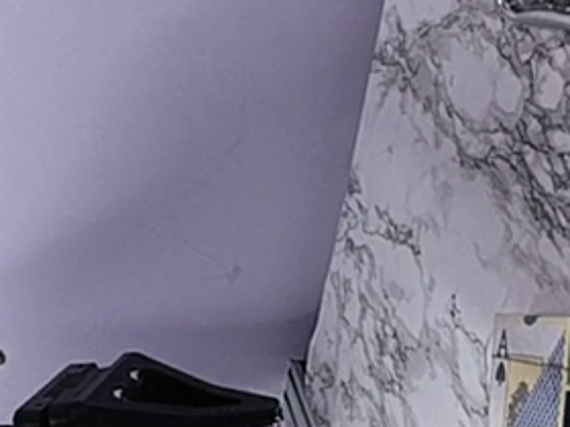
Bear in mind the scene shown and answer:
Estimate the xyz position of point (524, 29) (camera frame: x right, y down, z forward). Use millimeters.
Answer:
(135, -106, 376)

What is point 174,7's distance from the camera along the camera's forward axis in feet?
2.002

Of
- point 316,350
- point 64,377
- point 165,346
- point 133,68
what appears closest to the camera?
point 64,377

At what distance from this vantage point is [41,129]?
62.4 centimetres

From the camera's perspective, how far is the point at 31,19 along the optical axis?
587 mm

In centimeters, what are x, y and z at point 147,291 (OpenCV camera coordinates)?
(-14.1, 8.0, 70.8)

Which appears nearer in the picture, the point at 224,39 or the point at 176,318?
the point at 224,39

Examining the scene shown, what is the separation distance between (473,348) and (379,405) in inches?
5.77

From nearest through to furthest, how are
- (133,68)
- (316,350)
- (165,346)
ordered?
1. (133,68)
2. (316,350)
3. (165,346)

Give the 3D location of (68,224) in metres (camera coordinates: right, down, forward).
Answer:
(-0.212, 0.010, 0.665)

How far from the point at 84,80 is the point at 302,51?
204 millimetres

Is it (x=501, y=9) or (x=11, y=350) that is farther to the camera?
(x=11, y=350)

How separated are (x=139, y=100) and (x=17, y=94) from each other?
11.5 cm

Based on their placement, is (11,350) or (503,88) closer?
(503,88)

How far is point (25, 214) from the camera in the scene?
2.137 feet

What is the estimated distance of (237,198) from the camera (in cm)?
69.1

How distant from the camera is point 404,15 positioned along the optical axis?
55.8 centimetres

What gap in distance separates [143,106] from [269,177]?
0.142 metres

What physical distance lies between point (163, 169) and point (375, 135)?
0.207m

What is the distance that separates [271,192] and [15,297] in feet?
0.931

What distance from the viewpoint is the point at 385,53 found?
593mm

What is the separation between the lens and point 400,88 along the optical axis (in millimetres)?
552

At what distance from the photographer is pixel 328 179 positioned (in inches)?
27.64
